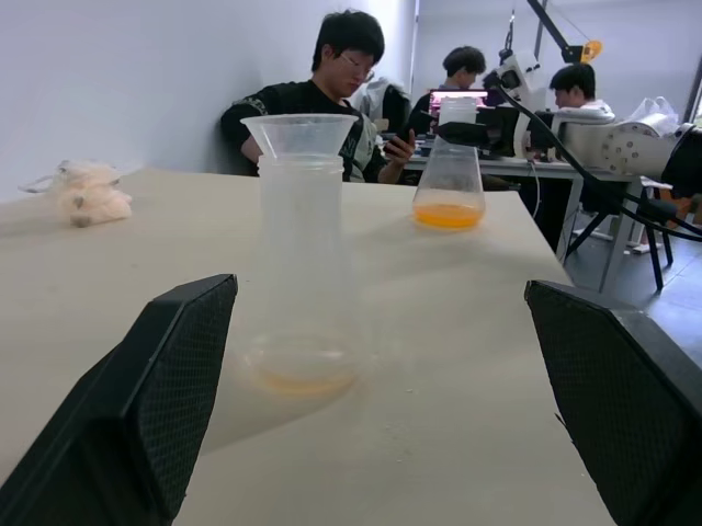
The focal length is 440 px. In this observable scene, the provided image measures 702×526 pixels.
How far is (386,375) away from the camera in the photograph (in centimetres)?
26.4

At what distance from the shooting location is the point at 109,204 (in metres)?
0.54

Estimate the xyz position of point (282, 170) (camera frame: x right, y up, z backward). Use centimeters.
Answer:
(-3.0, 4.4, -20.0)

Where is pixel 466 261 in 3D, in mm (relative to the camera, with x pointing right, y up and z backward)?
(124, 5, -456)

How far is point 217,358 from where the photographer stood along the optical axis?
3.55 inches

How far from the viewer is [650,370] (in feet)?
0.20

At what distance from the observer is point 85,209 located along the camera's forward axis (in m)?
0.52

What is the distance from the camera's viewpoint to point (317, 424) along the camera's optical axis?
0.22 metres

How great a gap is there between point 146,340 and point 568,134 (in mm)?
480

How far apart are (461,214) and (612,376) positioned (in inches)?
17.16

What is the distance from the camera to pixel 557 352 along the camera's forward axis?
3.42 inches

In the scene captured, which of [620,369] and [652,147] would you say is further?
[652,147]

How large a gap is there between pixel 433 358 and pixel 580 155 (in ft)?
0.99

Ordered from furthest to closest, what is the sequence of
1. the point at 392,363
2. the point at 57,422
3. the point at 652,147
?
the point at 652,147 > the point at 392,363 > the point at 57,422

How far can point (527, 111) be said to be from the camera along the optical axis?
1.380 feet

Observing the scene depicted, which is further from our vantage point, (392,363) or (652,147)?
(652,147)

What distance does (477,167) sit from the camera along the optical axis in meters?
0.46

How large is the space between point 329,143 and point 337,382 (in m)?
0.14

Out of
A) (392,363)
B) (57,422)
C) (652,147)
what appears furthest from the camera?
(652,147)

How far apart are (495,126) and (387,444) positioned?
340mm

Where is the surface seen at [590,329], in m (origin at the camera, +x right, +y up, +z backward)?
(0.042, -0.011, -0.075)

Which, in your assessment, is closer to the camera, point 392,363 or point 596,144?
point 392,363

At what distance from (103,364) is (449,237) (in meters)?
0.50
